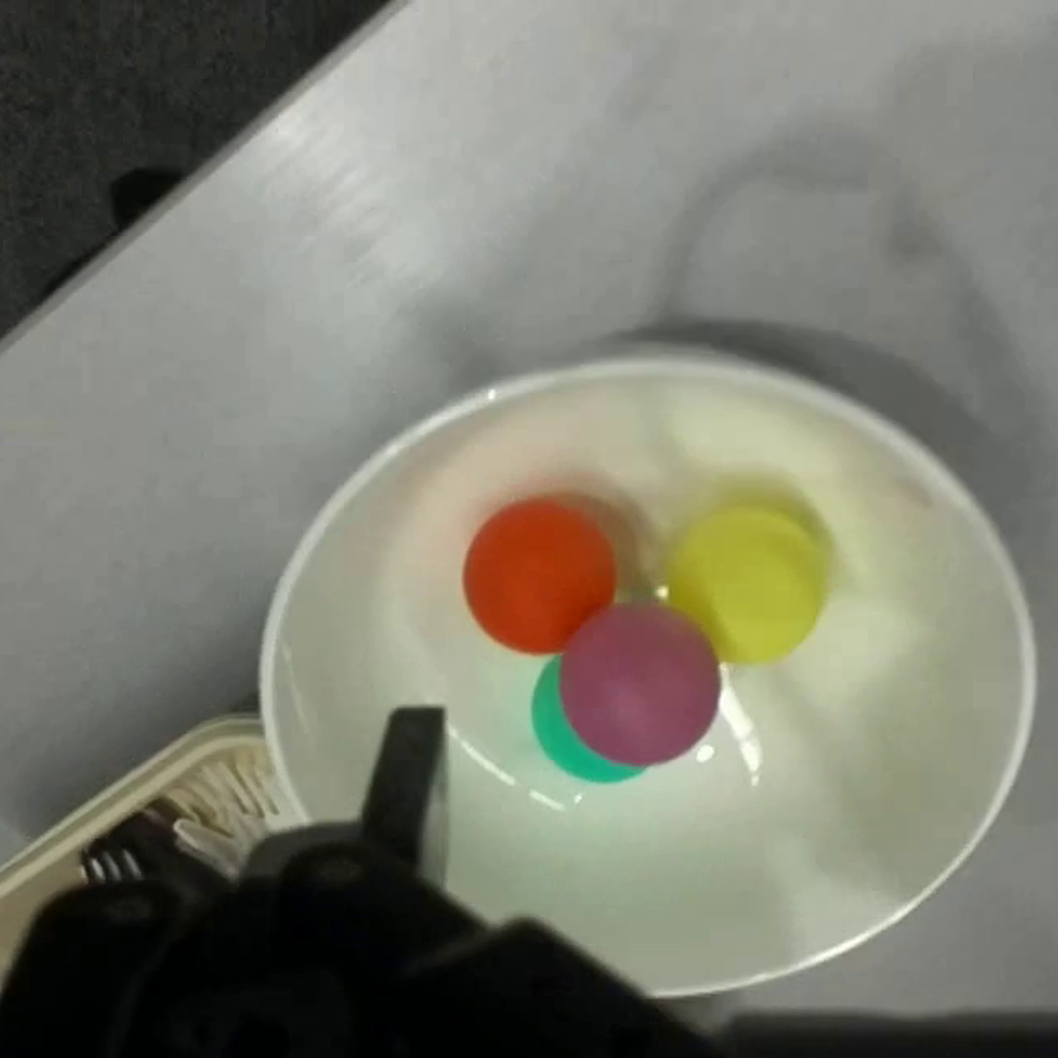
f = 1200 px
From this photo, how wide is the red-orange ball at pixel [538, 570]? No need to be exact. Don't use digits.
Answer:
four centimetres
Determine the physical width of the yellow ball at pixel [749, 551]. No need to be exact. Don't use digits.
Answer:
four centimetres
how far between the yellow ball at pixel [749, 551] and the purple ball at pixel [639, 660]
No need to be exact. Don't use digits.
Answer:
four centimetres
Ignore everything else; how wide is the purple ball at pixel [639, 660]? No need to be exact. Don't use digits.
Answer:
four centimetres
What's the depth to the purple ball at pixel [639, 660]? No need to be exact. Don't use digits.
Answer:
twenty-nine centimetres
